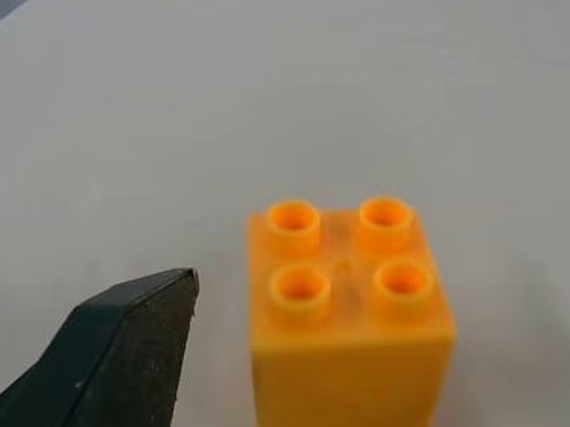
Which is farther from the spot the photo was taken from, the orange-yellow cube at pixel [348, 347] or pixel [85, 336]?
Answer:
the orange-yellow cube at pixel [348, 347]
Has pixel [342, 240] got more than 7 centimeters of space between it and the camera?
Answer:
yes
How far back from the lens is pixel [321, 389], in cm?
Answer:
about 9.8 centimeters
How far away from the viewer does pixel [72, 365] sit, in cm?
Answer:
about 6.7 centimeters
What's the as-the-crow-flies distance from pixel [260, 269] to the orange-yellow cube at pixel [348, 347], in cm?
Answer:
about 2.3 centimeters
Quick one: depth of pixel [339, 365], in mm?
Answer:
about 94 millimeters
